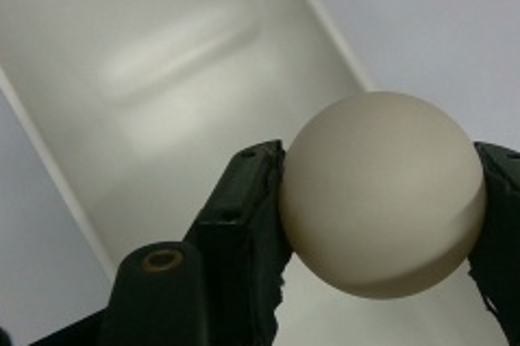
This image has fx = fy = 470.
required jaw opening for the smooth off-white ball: 1.5 inches
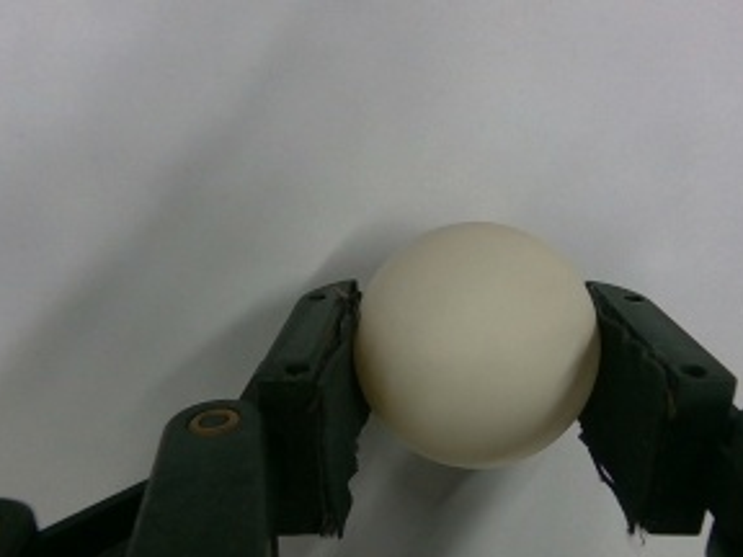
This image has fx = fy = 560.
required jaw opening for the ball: 1.4 inches
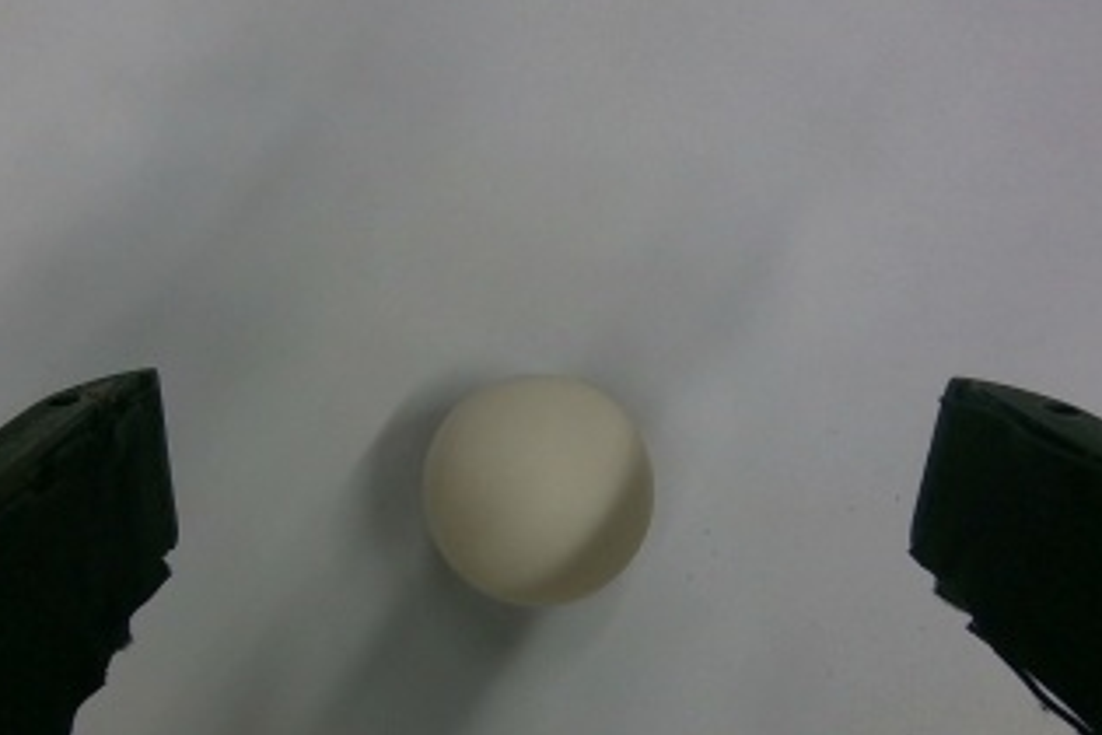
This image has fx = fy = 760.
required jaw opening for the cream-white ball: 1.5 inches
